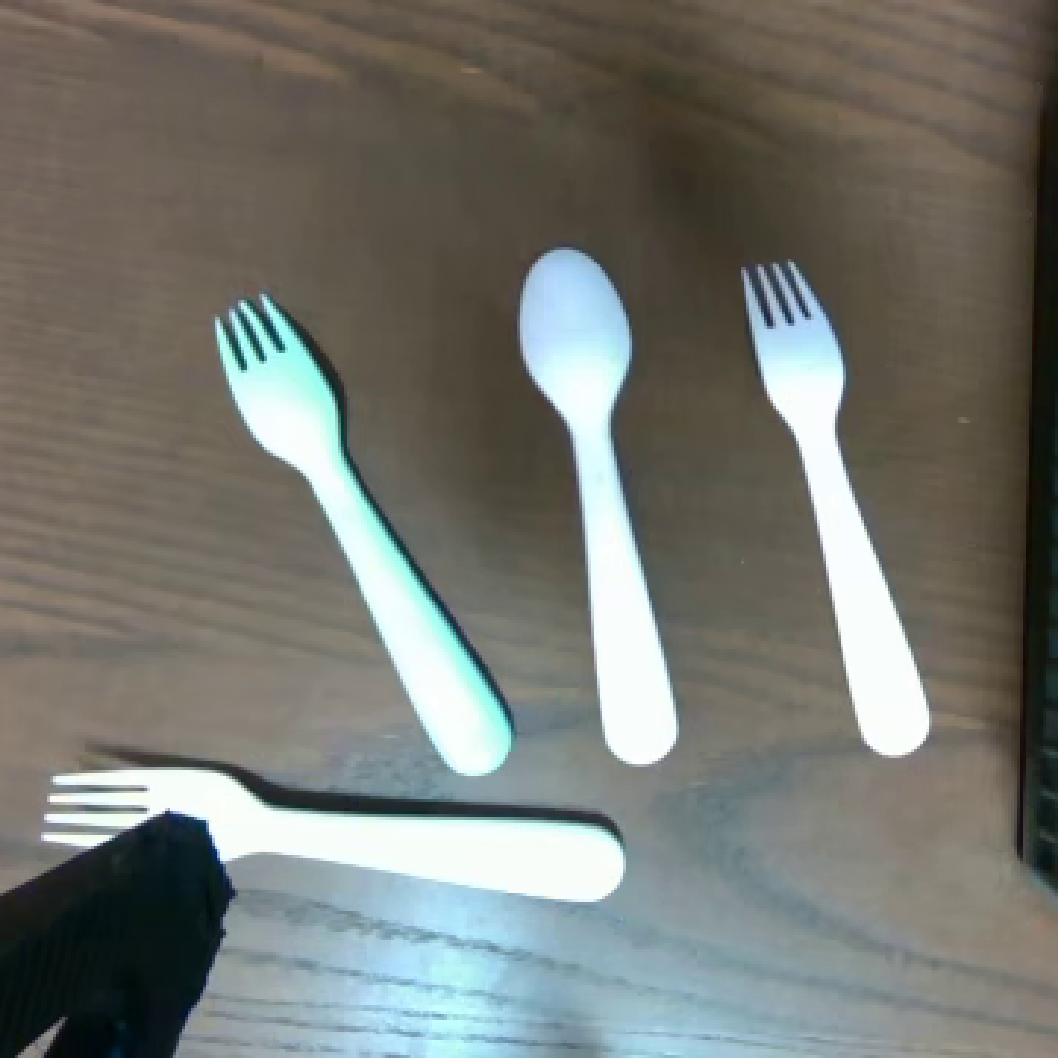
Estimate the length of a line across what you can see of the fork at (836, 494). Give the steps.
Actual span ~ 15.9 cm
Edge pixels: (773, 266), (908, 750)
Apparent span = sqrt((908 - 773)**2 + (750 - 266)**2) = 502 px
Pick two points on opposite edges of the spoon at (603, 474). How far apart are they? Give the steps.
Actual span ~ 16.1 cm
Edge pixels: (558, 249), (660, 759)
Apparent span = sqrt((660 - 558)**2 + (759 - 249)**2) = 520 px
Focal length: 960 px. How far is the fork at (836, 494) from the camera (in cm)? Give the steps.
Distance from the camera = focal length * actual span / apparent span = 960 * 15.9 / 502 = 30.4 cm
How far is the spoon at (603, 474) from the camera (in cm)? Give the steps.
Distance from the camera = focal length * actual span / apparent span = 960 * 16.1 / 520 = 29.7 cm
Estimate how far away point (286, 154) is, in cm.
29.5
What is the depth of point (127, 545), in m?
0.281
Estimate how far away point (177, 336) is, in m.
0.287
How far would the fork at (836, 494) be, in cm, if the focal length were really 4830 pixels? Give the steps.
Distance from the camera = focal length * actual span / apparent span = 4830 * 15.9 / 502 = 153.0 cm
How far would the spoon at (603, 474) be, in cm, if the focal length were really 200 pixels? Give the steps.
Distance from the camera = focal length * actual span / apparent span = 200 * 16.1 / 520 = 6.2 cm
